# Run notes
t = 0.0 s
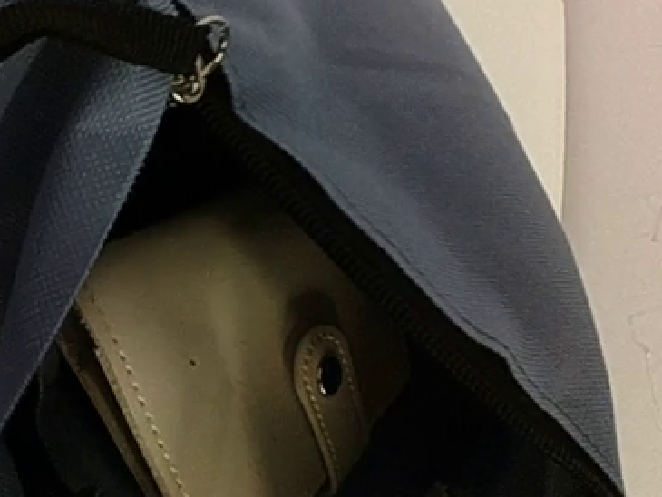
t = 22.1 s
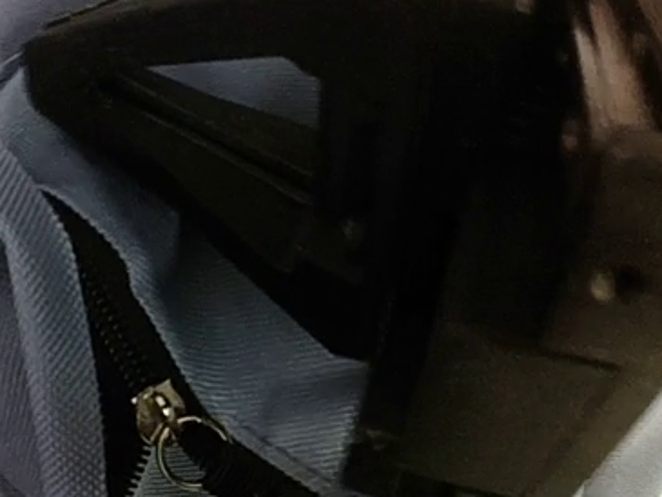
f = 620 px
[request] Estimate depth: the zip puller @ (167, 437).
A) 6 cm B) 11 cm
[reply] B)
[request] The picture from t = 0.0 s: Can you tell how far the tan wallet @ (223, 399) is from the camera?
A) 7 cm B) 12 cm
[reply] B)
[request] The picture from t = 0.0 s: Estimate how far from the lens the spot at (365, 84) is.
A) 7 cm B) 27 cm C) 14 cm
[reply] C)
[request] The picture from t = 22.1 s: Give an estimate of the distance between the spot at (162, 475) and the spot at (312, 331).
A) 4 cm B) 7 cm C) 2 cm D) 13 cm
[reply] A)
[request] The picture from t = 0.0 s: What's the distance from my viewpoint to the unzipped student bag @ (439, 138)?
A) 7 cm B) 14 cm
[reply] B)
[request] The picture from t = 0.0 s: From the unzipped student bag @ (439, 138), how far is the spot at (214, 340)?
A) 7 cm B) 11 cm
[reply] A)
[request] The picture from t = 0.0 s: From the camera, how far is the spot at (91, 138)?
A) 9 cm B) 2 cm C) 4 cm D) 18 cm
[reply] A)
